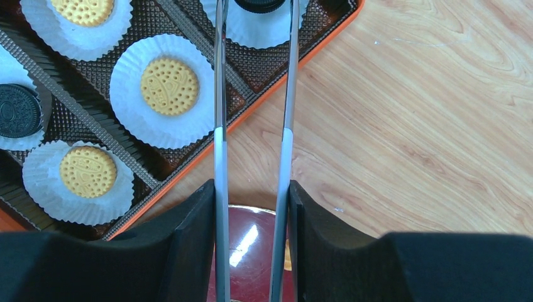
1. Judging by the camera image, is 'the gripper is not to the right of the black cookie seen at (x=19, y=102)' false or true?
False.
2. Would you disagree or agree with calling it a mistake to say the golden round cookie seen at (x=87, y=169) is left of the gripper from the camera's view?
Disagree.
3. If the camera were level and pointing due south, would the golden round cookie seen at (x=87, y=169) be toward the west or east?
East.
